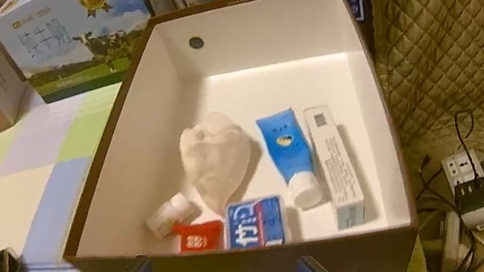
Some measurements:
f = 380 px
Which of the small white bottle @ 169,214 or the blue tube does not have the other one to its right, from the camera's view?
the blue tube

If a scanner bar swept this photo starting at its right side, which would it pass over sooner, the blue tube or the red sachet @ 200,236?
the blue tube

Does the small white bottle @ 169,214 appear somewhere other than right of the photo's centre?
yes

